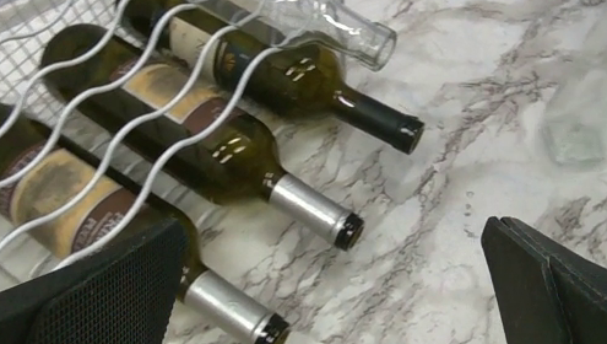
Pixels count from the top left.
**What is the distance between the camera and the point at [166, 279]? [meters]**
0.139

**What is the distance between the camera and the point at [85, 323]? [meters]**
0.100

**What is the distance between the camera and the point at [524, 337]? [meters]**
0.119

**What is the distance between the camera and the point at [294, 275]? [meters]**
0.417

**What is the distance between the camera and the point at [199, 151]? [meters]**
0.394

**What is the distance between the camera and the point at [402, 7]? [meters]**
0.549

